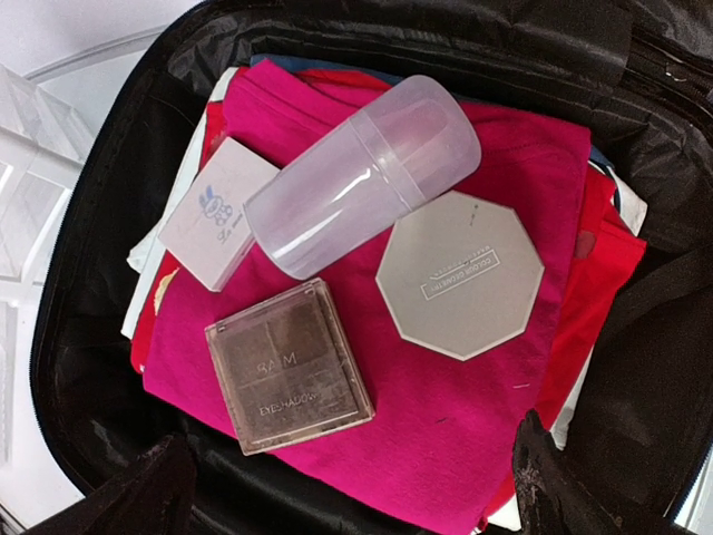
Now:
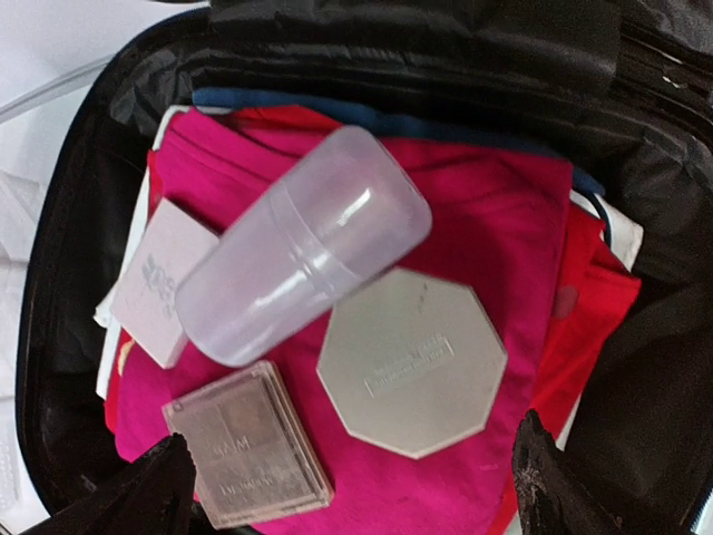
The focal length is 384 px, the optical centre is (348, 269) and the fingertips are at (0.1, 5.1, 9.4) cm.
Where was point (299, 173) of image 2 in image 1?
[379, 104]
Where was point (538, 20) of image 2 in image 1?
[566, 19]
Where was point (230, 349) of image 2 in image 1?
[297, 255]
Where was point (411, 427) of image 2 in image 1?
[461, 330]
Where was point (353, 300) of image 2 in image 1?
[413, 217]
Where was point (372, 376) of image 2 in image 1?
[428, 281]
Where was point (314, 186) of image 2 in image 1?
[394, 113]
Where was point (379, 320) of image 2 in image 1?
[436, 233]
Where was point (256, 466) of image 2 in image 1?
[300, 383]
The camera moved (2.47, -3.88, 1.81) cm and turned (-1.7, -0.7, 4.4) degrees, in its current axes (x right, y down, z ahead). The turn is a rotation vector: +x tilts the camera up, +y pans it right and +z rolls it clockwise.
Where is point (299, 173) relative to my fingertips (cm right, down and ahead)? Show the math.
In image 1: (379, 104)
Lens distortion: too large to triangulate
Depth ≈ 12.2 cm
Right of the camera = (x - centre x) · depth / focal length = (299 - 348) · 12.2 / 384 = -1.6 cm
Down from the camera = (y - centre y) · depth / focal length = (173 - 269) · 12.2 / 384 = -3.0 cm
Offset = (right, down, depth) - fingertips = (-1.6, -3.0, 12.2) - (0.1, 5.1, 9.4) = (-1.7, -8.1, 2.8) cm
Between the fingers? no
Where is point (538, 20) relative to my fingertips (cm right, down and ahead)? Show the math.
In image 1: (566, 19)
Lens distortion: too large to triangulate
Depth ≈ 13.3 cm
Right of the camera ≈ 8.5 cm
Down from the camera ≈ -11.2 cm
Offset = (right, down, depth) - fingertips = (8.5, -11.2, 13.3) - (0.1, 5.1, 9.4) = (8.4, -16.3, 3.9) cm
Between the fingers? no
